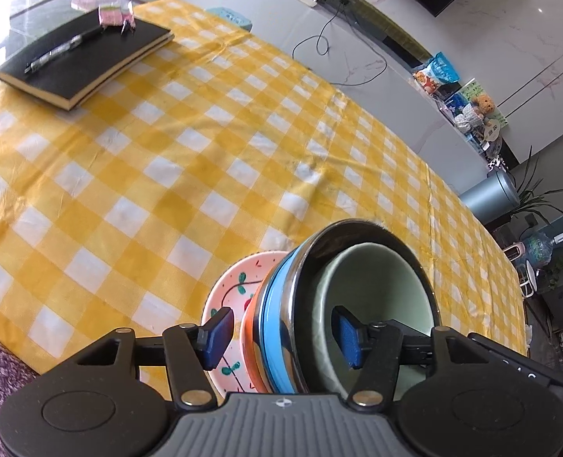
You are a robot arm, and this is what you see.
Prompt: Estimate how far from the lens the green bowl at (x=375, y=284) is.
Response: I'd say 171 mm.

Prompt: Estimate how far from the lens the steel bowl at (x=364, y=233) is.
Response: I'd say 164 mm.

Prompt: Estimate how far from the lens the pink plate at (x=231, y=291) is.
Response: I'd say 218 mm.

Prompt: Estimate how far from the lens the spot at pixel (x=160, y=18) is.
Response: I'd say 372 mm.

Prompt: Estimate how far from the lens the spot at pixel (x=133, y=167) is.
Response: I'd say 239 mm.

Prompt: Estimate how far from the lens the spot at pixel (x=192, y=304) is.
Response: I'd say 214 mm.

